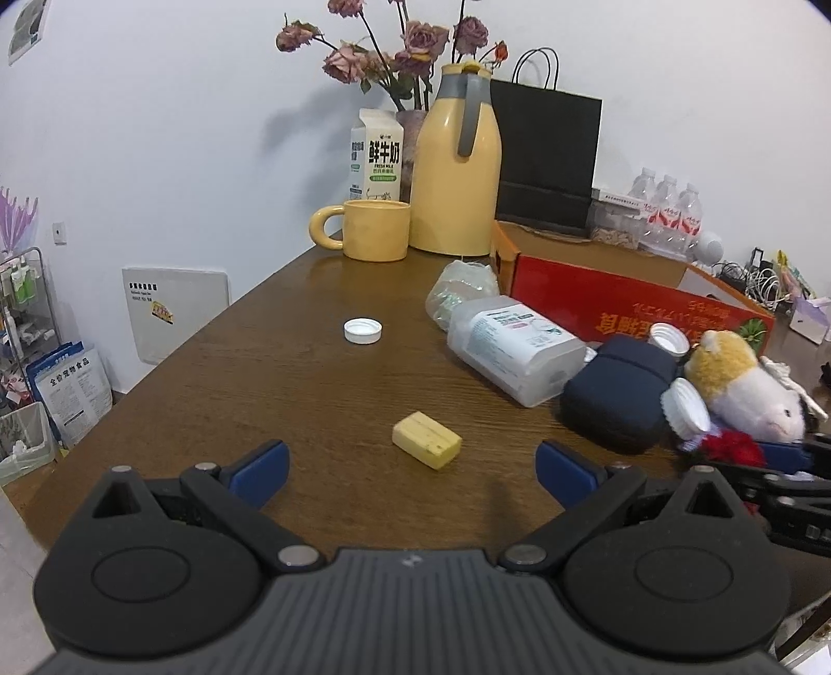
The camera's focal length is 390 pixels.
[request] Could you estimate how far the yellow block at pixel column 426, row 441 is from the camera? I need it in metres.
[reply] 0.194 m
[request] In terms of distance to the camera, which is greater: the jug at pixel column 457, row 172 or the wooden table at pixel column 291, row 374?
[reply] the jug
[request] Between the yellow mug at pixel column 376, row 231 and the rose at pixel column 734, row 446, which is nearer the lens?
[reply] the rose
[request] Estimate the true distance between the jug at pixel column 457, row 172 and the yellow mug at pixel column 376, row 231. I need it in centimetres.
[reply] 15.5 cm
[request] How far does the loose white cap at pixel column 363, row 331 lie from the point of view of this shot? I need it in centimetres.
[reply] 30.8 cm
